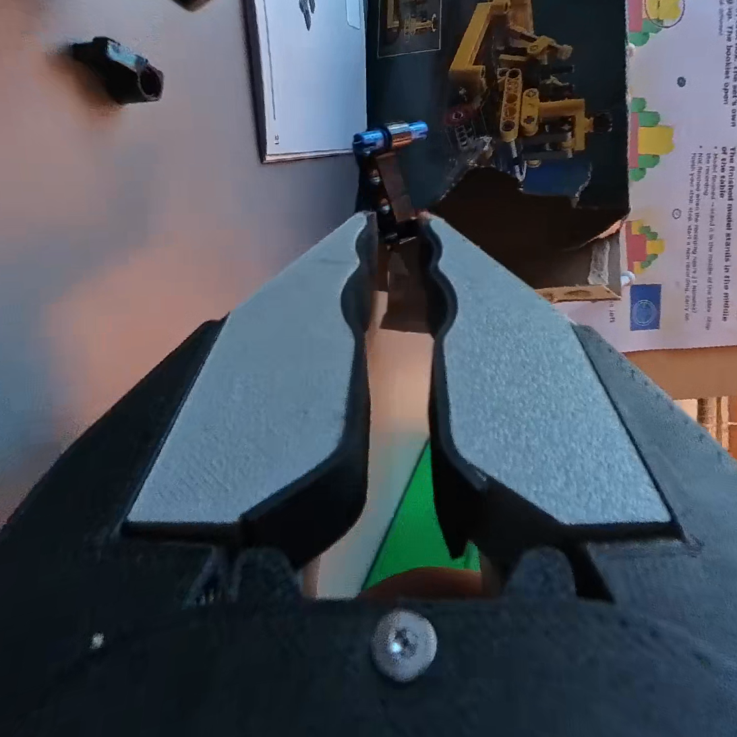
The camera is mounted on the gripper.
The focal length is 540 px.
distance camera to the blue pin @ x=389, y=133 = 5.1 inches
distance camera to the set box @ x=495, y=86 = 8.9 inches
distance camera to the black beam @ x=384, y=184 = 5.4 inches
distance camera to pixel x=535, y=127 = 8.8 inches
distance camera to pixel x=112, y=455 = 3.0 inches
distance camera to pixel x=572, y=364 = 3.4 inches
